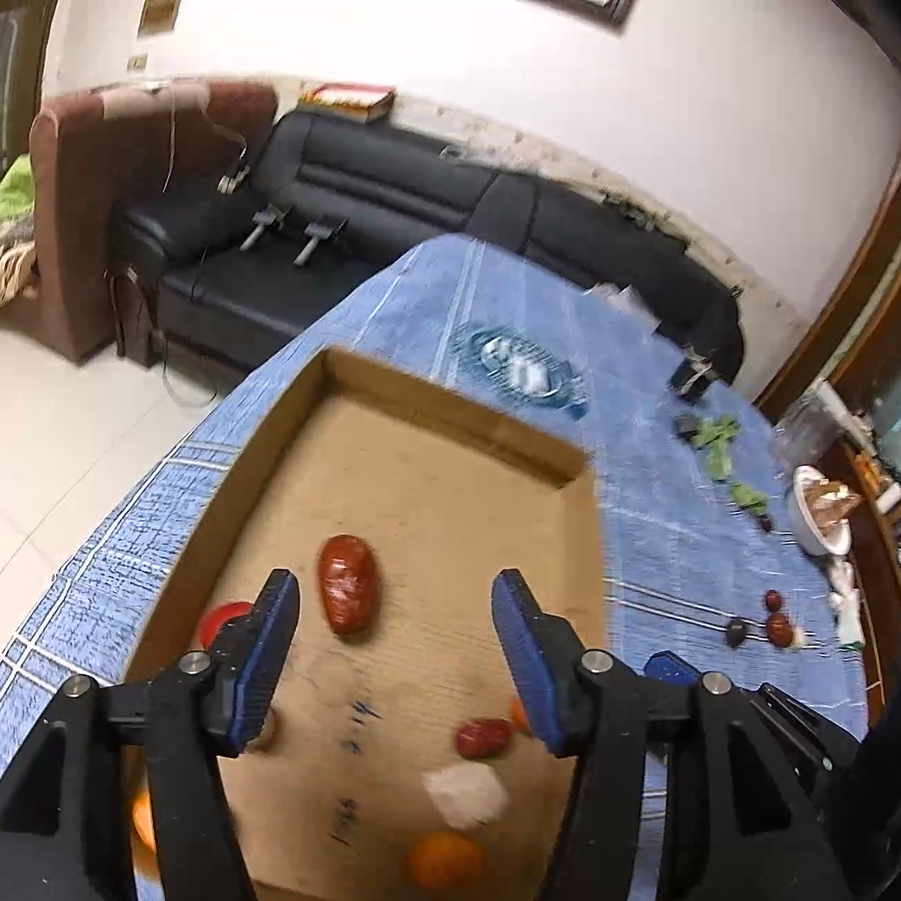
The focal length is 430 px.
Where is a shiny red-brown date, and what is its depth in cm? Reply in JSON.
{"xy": [346, 561], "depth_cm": 18.7}
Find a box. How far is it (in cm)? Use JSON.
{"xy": [454, 492], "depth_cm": 26.8}
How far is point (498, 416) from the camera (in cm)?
27.6
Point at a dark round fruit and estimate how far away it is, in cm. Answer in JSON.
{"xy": [735, 630], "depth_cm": 25.3}
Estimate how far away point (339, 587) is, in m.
0.182
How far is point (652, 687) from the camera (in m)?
0.066
